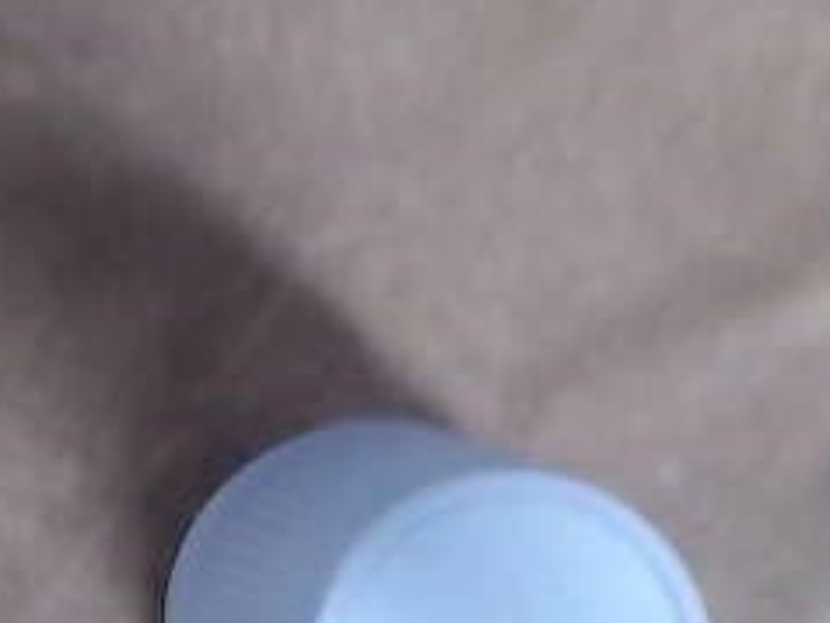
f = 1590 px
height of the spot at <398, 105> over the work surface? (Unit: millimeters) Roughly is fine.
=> Measured up from the work surface, the spot at <398, 105> is at 0 mm.
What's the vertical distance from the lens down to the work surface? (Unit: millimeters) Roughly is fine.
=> The lens's height over the work surface is 337 mm.
